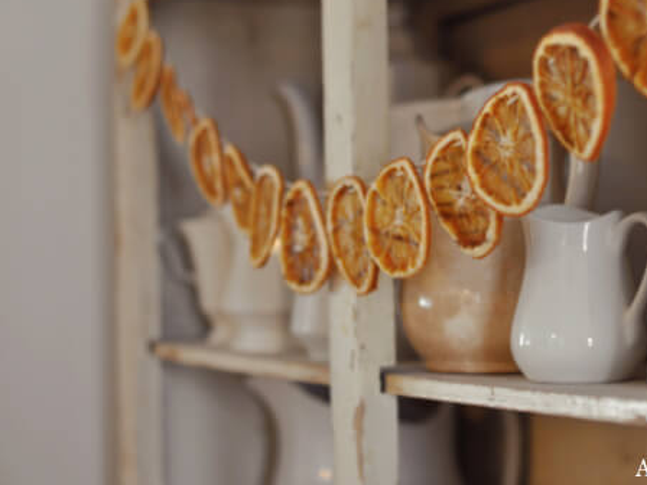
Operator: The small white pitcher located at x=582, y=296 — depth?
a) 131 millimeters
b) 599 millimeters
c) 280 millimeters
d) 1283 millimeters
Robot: d)
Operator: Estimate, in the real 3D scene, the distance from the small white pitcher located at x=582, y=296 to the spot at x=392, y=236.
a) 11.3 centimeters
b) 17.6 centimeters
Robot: b)
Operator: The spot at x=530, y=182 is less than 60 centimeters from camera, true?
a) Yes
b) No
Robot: b)
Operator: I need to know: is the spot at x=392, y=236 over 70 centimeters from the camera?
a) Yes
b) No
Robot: a)
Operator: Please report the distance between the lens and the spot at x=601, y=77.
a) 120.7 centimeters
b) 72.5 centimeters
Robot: a)
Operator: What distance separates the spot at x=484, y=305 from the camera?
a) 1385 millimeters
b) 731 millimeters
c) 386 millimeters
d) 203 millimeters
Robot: a)
